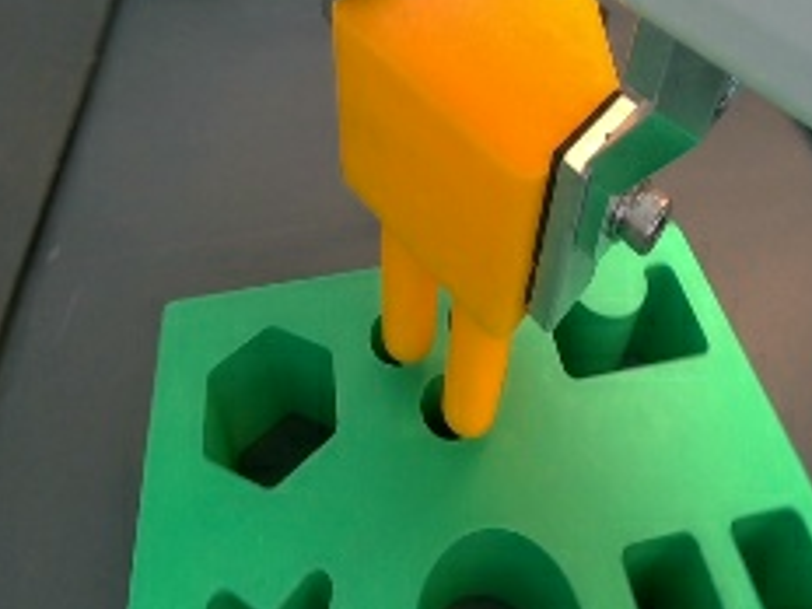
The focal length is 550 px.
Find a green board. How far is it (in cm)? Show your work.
Pixel: (638, 495)
Opposite edges: (145, 486), (810, 486)
Size in pixels = 810 − 145 = 665 px
True size ≈ 23.1 cm
Depth = focal length × true size / size in pixels = 550 × 23.1 / 665 = 19.1 cm
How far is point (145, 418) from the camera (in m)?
0.26
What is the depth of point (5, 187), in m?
0.30
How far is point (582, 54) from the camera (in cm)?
13.1
